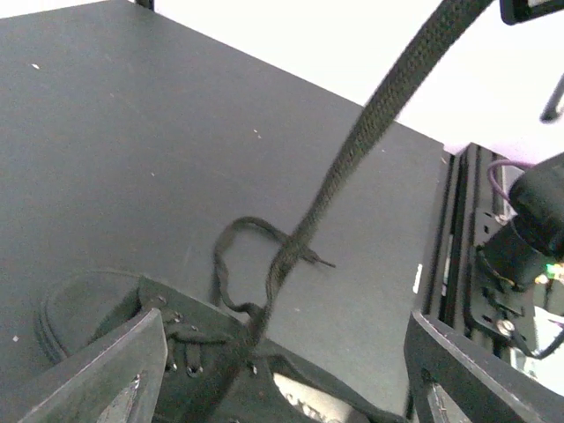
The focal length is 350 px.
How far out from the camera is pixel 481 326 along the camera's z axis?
33.9 cm

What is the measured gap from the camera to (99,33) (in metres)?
0.566

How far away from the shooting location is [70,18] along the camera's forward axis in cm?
57.6

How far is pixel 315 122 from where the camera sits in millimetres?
541

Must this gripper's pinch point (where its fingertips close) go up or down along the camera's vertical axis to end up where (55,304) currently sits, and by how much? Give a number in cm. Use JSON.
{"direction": "down", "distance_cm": 2.4}

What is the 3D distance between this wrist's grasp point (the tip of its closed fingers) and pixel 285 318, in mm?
212

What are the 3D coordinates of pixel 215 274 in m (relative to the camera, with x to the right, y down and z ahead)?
(-0.061, 0.054, 0.312)

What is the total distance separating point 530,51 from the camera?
1.702 feet

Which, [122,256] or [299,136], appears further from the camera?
[299,136]

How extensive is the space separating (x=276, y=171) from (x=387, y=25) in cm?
35.1

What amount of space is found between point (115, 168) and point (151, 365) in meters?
0.332

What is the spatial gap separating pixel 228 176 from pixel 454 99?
0.441m

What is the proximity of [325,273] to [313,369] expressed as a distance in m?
0.123

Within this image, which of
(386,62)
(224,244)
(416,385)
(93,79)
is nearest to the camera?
(416,385)

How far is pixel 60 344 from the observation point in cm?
20.5

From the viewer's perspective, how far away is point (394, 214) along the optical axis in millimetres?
436

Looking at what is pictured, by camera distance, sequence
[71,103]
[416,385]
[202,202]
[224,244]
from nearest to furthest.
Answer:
1. [416,385]
2. [224,244]
3. [202,202]
4. [71,103]

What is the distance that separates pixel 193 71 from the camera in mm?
557

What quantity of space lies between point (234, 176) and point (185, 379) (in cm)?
24.8

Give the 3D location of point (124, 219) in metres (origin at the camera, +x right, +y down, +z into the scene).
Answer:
(-0.150, 0.005, 0.327)

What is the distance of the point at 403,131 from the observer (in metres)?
0.599

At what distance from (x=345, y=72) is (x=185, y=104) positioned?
1.057 feet

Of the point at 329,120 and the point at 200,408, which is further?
the point at 329,120

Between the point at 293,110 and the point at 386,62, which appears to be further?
the point at 386,62

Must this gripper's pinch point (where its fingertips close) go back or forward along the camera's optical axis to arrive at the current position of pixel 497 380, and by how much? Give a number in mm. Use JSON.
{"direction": "back", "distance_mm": 36}

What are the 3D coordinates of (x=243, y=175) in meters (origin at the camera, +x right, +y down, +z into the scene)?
(-0.047, -0.046, 0.413)

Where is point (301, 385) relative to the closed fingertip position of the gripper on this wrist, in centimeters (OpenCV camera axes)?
(1.3, 8.6, 14.4)
